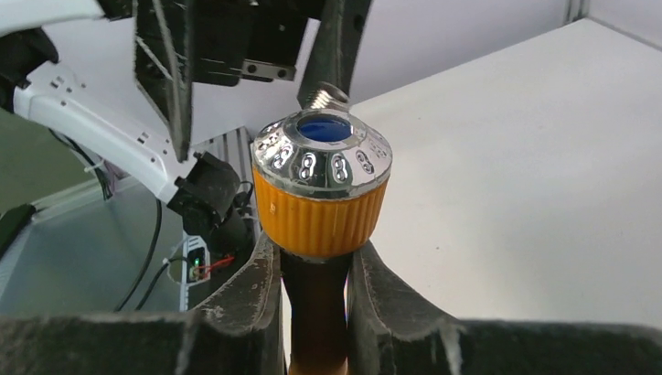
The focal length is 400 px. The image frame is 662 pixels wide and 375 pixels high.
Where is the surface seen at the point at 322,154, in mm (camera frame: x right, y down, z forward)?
(-2, -8, 95)

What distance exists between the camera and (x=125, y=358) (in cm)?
3.2

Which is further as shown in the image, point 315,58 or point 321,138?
point 315,58

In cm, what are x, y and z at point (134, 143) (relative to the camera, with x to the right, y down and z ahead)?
(-22.8, -5.1, 45.3)

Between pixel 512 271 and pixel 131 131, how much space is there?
468 mm

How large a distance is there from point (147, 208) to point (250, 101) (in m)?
0.287

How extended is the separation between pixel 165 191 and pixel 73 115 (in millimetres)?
125

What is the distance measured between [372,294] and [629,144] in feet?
1.947

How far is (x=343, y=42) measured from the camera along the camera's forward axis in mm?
209

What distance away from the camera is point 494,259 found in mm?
463

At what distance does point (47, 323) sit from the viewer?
0.034 metres

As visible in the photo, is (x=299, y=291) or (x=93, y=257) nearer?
(x=299, y=291)

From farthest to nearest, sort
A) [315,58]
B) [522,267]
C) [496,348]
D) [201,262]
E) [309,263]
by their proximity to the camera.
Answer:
1. [201,262]
2. [522,267]
3. [315,58]
4. [309,263]
5. [496,348]

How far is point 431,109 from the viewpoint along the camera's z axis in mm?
698

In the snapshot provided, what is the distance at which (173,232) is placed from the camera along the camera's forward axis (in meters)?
0.646

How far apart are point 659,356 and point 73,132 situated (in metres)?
0.517

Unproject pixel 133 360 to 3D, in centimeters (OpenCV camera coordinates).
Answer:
(-1.6, 1.4, 3.2)

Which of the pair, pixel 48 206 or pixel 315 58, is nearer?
pixel 315 58

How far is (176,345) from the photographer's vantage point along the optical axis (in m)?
0.033

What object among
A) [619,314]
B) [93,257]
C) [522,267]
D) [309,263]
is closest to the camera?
[309,263]

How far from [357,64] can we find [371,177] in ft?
2.423

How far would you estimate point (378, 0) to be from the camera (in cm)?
72.1

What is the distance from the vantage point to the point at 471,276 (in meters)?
0.455
